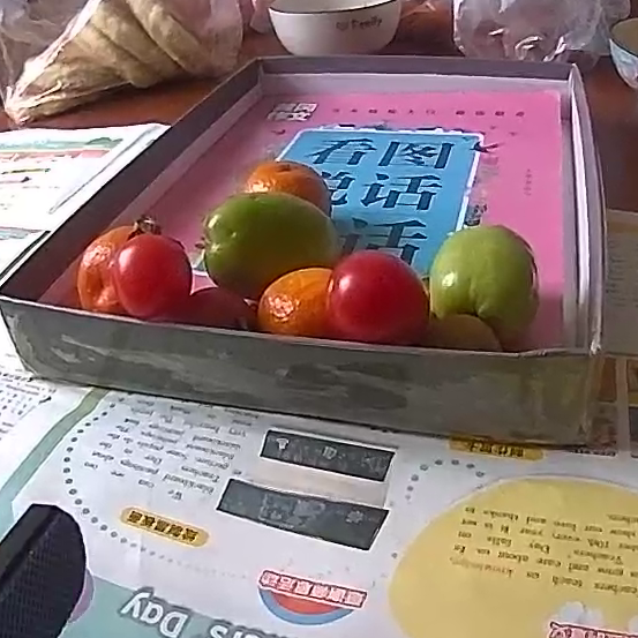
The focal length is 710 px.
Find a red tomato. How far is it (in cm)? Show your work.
Pixel: (376, 295)
Edges: (329, 297), (427, 297)
Size in pixels = 427 − 329 = 98 px
True size ≈ 3.0 cm
Depth = focal length × true size ÷ size in pixels = 710 × 3.0 ÷ 98 = 21.7 cm
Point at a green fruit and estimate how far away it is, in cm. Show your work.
Pixel: (486, 275)
Edges: (435, 255), (538, 302)
Size in pixels = √((538 − 435)² + (302 − 255)²) = 113 px
True size ≈ 3.9 cm
Depth = focal length × true size ÷ size in pixels = 710 × 3.9 ÷ 113 = 24.5 cm
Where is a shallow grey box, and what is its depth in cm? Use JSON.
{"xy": [492, 395], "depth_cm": 21.5}
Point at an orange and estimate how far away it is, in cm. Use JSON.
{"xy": [293, 306], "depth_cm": 23.4}
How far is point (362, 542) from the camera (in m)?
0.201
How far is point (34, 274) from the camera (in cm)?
27.5
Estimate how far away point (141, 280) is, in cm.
23.0
